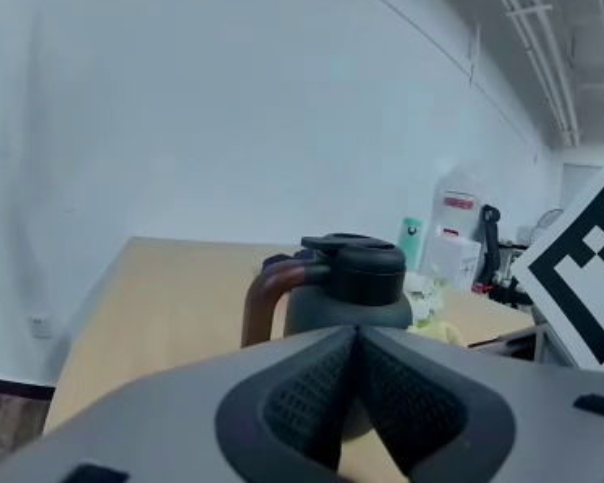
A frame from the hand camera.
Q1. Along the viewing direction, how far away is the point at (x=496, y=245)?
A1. About 199.6 cm.

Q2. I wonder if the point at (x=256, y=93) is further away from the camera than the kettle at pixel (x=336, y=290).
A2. Yes.

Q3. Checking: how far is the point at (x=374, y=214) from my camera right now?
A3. About 134.7 cm.

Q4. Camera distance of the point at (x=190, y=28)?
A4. About 71.6 cm.

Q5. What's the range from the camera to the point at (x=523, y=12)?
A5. About 97.3 cm.

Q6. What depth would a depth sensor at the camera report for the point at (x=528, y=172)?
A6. About 246.6 cm.

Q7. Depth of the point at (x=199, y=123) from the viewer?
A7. About 85.4 cm.

